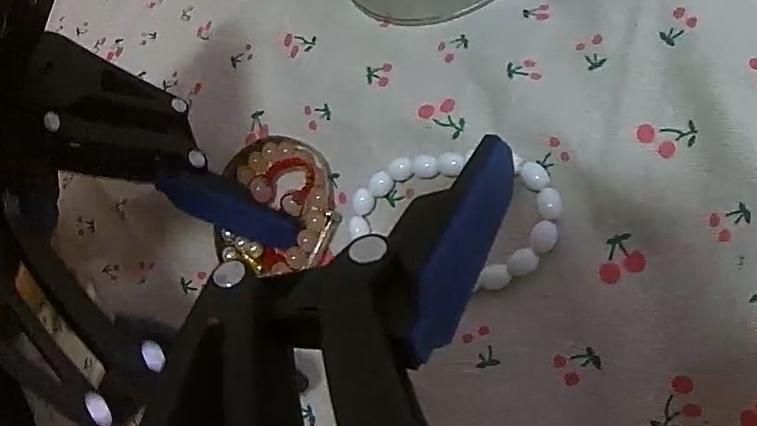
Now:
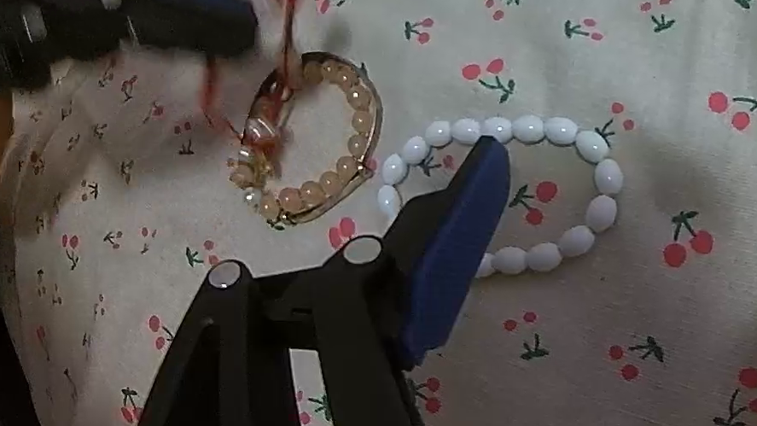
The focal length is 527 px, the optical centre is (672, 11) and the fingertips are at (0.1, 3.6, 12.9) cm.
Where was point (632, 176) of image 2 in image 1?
[569, 202]
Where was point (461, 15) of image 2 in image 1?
[416, 59]
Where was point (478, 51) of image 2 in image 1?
[431, 92]
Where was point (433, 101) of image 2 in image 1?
[393, 139]
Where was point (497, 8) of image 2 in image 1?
[448, 52]
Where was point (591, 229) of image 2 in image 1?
[535, 251]
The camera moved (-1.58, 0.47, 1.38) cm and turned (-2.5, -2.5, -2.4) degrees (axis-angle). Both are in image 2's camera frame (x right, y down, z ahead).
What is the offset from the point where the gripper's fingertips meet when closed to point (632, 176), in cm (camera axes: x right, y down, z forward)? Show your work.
In image 1: (569, 202)
Lens distortion: too large to triangulate
Estimated depth ≈ 13.9 cm
Right of the camera ≈ -1.1 cm
Down from the camera ≈ 4.5 cm
Offset = (right, down, depth) - fingertips = (-1.1, 4.5, 13.9) - (0.1, 3.6, 12.9) = (-1.2, 0.9, 1.0) cm
If I closed now, would that point be between the fingertips? maybe
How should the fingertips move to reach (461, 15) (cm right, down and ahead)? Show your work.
In image 1: (416, 59)
Lens distortion: too large to triangulate
Estimated depth ≈ 17.1 cm
Right of the camera ≈ -7.3 cm
Down from the camera ≈ 0.2 cm
Offset = (right, down, depth) - fingertips = (-7.3, 0.2, 17.1) - (0.1, 3.6, 12.9) = (-7.4, -3.4, 4.2) cm
If I closed now, would that point be between the fingertips? no
